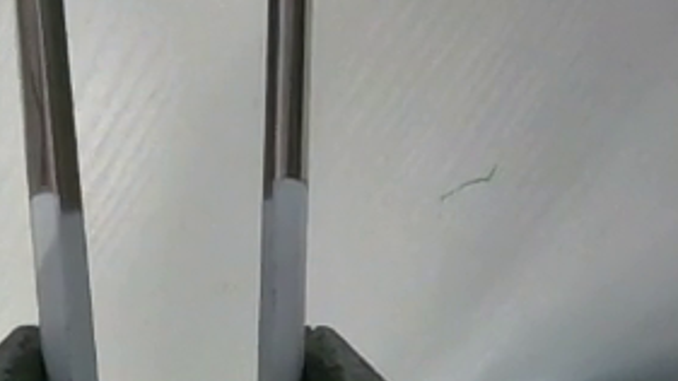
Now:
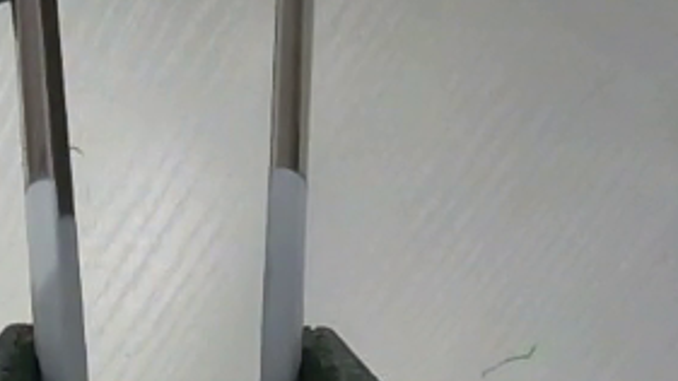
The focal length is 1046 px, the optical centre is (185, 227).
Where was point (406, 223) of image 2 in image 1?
[360, 35]
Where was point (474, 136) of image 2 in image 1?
out of view
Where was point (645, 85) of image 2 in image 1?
out of view
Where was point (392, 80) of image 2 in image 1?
out of view
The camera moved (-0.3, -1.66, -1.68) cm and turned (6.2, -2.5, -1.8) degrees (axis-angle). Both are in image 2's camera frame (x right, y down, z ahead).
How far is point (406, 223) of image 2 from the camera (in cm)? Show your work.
Match in image 1: (360, 35)
Lens distortion: small
Corrected for the turn = (360, 35) rotated by (-6.2, 2.5, 1.8) degrees = (409, 155)
Disparity in y = 155 - 223 = -68 px
Pixels from centre = 155 - 227 = -72 px
Depth = (focal length * move down - pixels from centre * move ahead) / disparity = (1046 * (-1.66) - (-72) * (-1.68)) / (-68) = (-1736.36 - 120.96) / (-68) = -1857.32 / (-68) = 27.3 cm
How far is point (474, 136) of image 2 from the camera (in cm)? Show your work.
Match in image 1: out of view, so can't triangulate
Depth by eye: about 26.0 cm
